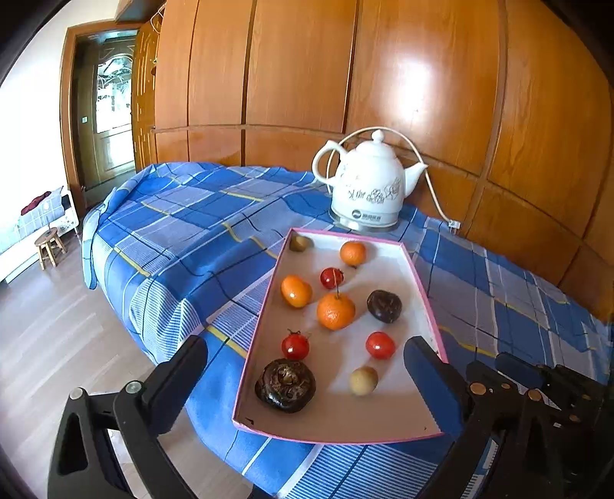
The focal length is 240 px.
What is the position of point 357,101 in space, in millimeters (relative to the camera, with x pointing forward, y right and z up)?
(500, 137, 439)

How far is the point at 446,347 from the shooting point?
0.236 metres

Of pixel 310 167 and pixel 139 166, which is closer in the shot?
pixel 310 167

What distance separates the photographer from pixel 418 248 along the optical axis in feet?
1.348

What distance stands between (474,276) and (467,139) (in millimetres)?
333

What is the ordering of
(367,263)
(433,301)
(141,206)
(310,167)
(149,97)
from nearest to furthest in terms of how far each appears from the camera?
1. (433,301)
2. (367,263)
3. (141,206)
4. (310,167)
5. (149,97)

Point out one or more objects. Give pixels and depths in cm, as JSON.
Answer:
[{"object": "blue checked cloth", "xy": [184, 230], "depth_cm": 41.0}]

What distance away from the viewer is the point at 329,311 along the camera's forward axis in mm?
240

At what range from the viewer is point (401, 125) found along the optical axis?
0.478m

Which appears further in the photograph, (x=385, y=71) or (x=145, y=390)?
(x=385, y=71)

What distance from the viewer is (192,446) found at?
534mm

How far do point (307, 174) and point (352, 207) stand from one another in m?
0.318

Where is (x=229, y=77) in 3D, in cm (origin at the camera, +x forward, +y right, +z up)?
(62.1, -27.7, 69.4)

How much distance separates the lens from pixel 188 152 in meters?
0.921

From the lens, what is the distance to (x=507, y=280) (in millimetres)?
377

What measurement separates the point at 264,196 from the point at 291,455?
0.532m

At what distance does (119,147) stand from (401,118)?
4247 mm

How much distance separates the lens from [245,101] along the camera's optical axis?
0.654 m
